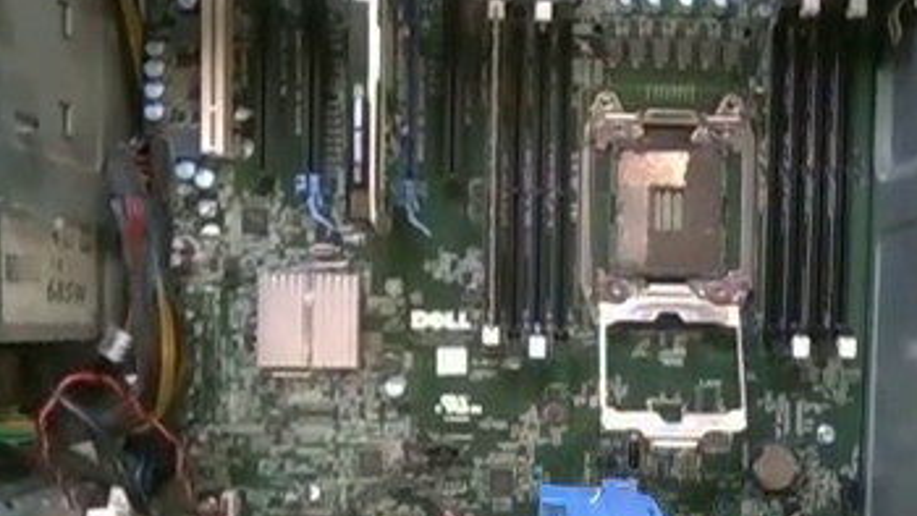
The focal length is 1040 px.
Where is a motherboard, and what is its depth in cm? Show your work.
Position in the image: (517, 137)
Edges: (174, 185), (868, 185)
Size in the image = 868 - 174 = 694 px
Physical size ~ 30.8 cm
Distance from the camera = focal length * physical size / size in the image = 1040 * 30.8 / 694 = 46.2 cm
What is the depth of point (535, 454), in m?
0.47
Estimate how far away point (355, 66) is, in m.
0.39
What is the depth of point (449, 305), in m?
0.47
